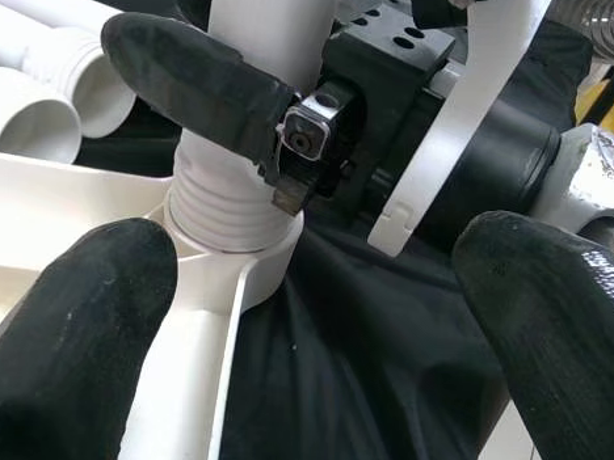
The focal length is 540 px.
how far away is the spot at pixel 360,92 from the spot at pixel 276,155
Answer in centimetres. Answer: Approximately 2.7cm
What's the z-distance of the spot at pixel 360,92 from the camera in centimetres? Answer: Approximately 14.0cm
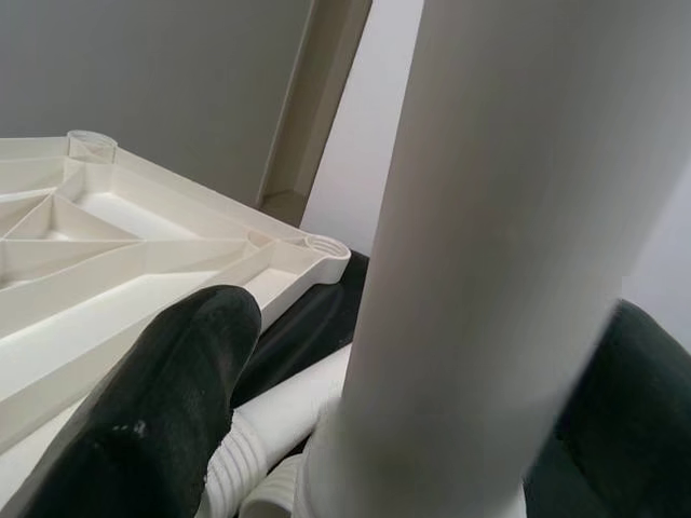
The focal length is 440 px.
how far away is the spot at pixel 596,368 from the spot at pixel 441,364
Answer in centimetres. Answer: Approximately 2.8cm
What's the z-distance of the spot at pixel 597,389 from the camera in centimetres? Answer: Approximately 6.9cm
